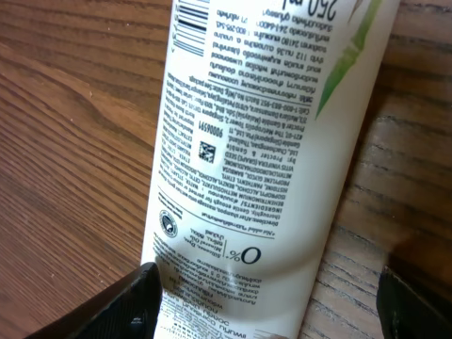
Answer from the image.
- left/right shift for the barcode: 0.016m left
- Image vertical correction to aim the fingers at the barcode: up
- range to the tube from gripper tips: 0.066m
